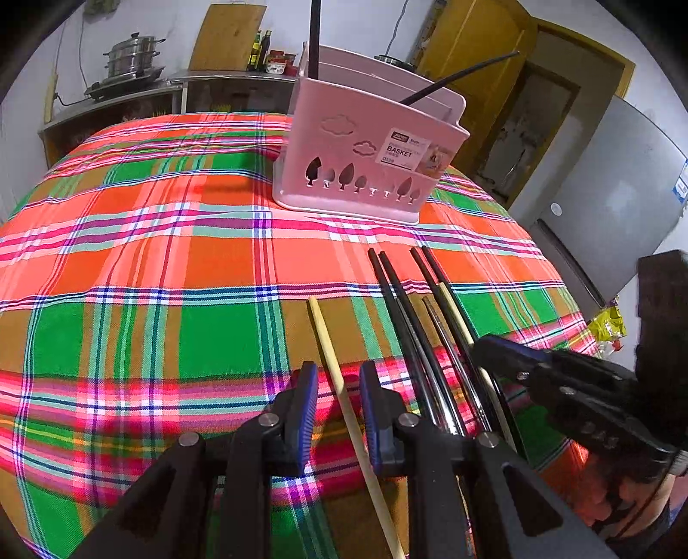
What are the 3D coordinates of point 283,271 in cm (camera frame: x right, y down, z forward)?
(-3.6, -1.8, 16.2)

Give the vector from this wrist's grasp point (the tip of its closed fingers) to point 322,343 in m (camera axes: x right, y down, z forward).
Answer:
(-0.010, -0.012, 0.007)

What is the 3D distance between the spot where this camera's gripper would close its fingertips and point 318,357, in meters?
0.013

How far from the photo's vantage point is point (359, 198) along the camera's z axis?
0.719 ft

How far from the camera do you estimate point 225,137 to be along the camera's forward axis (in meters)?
0.262

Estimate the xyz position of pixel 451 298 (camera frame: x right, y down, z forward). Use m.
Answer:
(0.085, -0.002, 0.191)

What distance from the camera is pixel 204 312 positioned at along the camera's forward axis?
0.424ft

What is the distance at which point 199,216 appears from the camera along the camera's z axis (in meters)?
0.167

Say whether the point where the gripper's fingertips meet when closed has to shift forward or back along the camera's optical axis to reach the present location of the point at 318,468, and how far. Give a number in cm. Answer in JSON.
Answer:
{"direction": "back", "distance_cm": 3.0}

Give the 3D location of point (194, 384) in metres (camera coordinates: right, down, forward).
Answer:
(-0.069, 0.039, 0.106)

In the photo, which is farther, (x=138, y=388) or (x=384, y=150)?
(x=384, y=150)

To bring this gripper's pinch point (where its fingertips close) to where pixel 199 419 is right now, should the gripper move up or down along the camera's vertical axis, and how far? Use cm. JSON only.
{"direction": "down", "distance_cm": 1.8}

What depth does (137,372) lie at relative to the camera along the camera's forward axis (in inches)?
3.83

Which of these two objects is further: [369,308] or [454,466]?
[369,308]

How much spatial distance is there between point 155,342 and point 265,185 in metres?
0.167

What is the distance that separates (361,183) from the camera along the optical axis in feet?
0.681

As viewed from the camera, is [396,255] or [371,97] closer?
[371,97]

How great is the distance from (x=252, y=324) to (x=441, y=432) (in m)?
0.105

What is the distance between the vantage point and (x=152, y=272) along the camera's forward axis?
5.11 inches

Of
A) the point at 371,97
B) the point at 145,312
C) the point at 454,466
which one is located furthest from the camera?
the point at 371,97

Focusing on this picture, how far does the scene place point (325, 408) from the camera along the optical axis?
119 mm

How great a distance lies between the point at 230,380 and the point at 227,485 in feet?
0.224

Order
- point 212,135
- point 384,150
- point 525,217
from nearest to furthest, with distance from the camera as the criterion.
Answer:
point 384,150
point 212,135
point 525,217

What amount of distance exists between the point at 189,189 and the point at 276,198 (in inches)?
3.05

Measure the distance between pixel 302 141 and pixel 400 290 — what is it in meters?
0.130

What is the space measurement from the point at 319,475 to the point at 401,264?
0.158 meters

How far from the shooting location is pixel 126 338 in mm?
103
